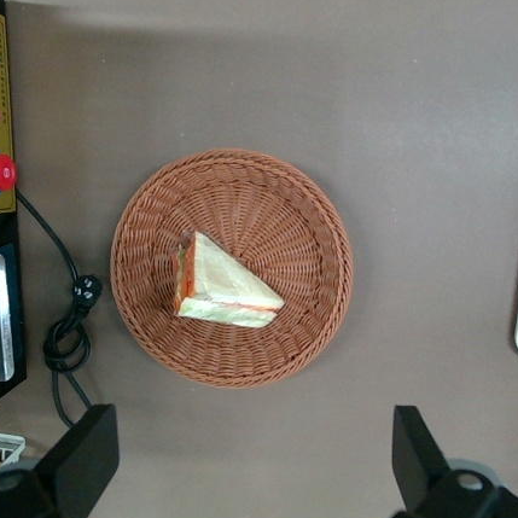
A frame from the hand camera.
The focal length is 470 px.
Which side should the gripper move toward to increase its distance from the sandwich?
right
Tell me if the gripper is on the right or left side of the round reddish-brown wicker basket at 246,198 as shown in the photo.
right
Which vertical direction in the image takes the gripper toward the round reddish-brown wicker basket at 246,198, down or up?
up
For reaching the round reddish-brown wicker basket at 246,198, does the sandwich go up or down in the picture?
up
